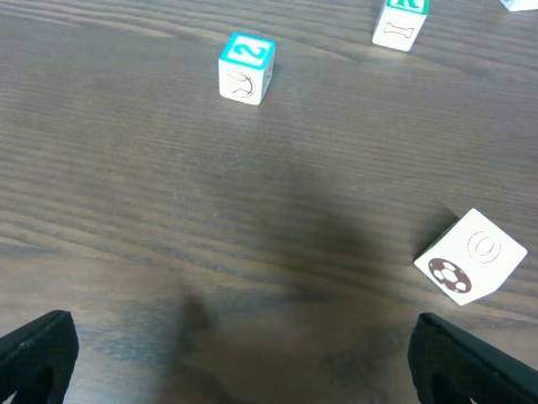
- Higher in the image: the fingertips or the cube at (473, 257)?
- the cube at (473, 257)
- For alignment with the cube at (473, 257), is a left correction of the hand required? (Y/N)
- N
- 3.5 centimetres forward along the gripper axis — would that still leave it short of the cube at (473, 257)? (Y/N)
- Y
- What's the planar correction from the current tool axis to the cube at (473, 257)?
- 10.7 centimetres to the right / 2.3 centimetres down
